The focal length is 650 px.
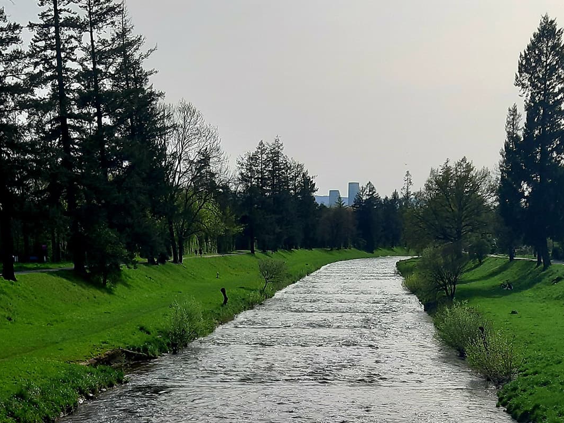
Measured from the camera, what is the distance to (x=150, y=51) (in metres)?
55.7

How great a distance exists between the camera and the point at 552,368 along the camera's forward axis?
2276 centimetres

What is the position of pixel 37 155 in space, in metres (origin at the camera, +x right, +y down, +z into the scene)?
(-13.31, -3.07, 34.85)

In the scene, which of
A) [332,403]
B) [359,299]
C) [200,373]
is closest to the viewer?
[332,403]

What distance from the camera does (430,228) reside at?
71831 millimetres

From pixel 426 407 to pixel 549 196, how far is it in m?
41.4

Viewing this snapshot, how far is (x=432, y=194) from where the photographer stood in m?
74.5

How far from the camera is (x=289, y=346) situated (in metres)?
32.1

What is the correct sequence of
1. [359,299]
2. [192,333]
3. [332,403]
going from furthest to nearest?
[359,299], [192,333], [332,403]

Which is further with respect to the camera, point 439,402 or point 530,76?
point 530,76

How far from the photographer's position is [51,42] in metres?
41.9

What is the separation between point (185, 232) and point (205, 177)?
6.09 m

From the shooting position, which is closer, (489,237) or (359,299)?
(359,299)

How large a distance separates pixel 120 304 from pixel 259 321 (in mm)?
8825

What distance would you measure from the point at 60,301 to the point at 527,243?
136 feet

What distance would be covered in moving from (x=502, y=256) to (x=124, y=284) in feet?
170

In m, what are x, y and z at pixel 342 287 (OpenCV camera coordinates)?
(6.10, 7.69, 65.45)

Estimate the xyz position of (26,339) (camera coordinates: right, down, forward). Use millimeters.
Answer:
(-10521, 5251, 26273)

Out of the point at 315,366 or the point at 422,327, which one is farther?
the point at 422,327

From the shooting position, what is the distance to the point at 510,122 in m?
67.8

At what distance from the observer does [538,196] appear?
5745 cm

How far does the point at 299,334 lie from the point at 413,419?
1640cm

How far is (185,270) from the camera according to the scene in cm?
6211
